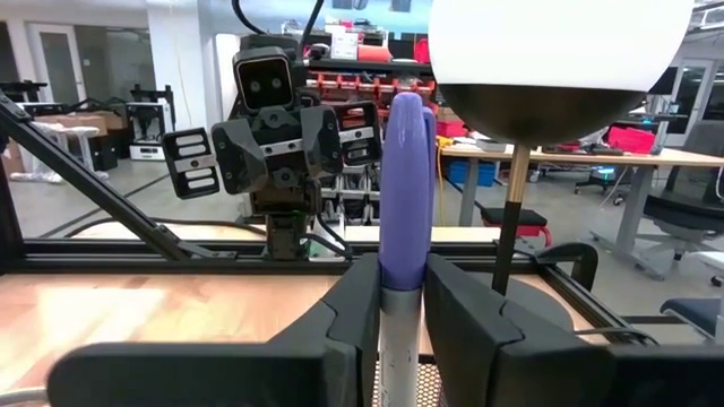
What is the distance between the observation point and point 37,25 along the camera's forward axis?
440.4 centimetres

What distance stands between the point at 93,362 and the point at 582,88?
0.974 feet

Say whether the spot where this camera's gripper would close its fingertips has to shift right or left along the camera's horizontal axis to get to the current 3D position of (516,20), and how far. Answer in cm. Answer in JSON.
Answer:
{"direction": "right", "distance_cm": 9.8}

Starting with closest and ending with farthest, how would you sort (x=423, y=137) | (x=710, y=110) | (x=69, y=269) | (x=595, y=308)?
(x=423, y=137) → (x=595, y=308) → (x=69, y=269) → (x=710, y=110)

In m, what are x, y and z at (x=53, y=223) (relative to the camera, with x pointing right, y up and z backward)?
(-2.348, -0.142, -2.716)

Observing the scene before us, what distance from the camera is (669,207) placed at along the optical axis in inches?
93.68

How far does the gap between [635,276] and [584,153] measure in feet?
2.805

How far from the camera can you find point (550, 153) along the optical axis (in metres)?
2.077

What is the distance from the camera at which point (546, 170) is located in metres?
4.651

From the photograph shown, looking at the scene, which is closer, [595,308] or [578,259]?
[595,308]

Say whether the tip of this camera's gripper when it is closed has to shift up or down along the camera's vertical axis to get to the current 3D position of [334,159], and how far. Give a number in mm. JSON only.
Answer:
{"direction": "up", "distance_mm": 56}

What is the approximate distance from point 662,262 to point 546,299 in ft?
8.843

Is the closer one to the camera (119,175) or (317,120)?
(317,120)

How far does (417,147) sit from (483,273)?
40.8cm

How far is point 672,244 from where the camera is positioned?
2444 millimetres

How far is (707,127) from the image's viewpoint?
246.1 cm

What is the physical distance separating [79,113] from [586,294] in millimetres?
5556

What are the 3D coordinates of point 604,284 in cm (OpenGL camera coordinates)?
(143.3, -47.5, -214.4)

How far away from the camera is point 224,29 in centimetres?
491.5

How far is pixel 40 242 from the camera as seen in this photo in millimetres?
501

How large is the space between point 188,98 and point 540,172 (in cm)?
479.3

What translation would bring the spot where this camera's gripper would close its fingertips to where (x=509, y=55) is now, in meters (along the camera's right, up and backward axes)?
(0.094, 0.126, -0.151)

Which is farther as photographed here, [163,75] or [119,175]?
[163,75]

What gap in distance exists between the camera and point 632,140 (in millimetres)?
2238

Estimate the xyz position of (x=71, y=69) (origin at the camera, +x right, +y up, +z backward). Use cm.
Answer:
(-377.5, 174.5, -463.8)

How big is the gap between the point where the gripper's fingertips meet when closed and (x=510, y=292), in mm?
353

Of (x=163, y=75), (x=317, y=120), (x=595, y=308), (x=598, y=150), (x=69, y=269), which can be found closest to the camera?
(x=317, y=120)
